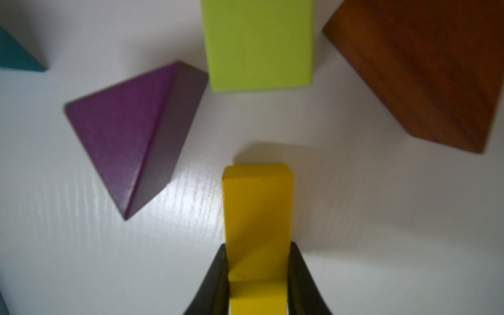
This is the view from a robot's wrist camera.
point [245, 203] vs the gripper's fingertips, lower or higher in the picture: higher
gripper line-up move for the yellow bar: right 0.001 meters and up 0.036 meters
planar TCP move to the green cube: right 0.000 meters and up 0.092 meters
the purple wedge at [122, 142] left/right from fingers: left 0.046 meters
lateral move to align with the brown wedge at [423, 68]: right 0.052 meters
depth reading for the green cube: 0.050 meters
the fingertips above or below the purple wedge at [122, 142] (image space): below
